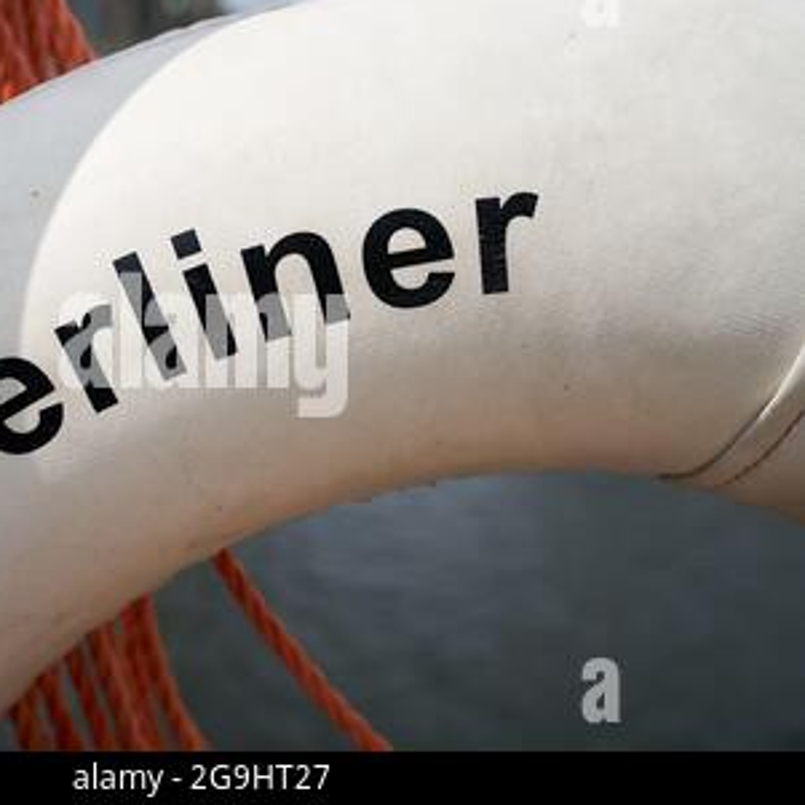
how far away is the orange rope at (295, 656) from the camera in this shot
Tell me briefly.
From the viewpoint of this photo, the orange rope at (295, 656) is 65.8 cm away.

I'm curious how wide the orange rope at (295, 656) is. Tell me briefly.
Width-wise, the orange rope at (295, 656) comes in at 0.8 cm.

